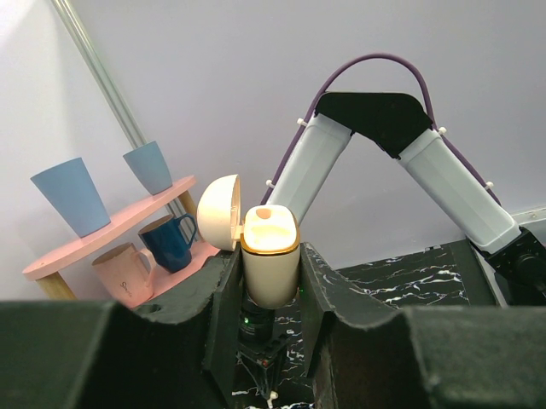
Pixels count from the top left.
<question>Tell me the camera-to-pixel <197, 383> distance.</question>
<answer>6.3 cm.</answer>
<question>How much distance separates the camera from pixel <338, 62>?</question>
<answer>74.2 cm.</answer>
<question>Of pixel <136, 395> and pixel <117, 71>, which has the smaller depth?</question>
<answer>Pixel <136, 395>.</answer>
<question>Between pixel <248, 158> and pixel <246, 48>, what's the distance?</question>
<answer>26.3 cm.</answer>
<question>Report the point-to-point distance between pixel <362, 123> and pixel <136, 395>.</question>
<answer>40.0 cm.</answer>
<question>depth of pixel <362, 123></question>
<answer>40.0 cm.</answer>
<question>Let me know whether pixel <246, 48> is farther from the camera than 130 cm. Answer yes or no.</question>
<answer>No.</answer>
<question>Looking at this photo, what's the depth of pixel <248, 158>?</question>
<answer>87.8 cm.</answer>
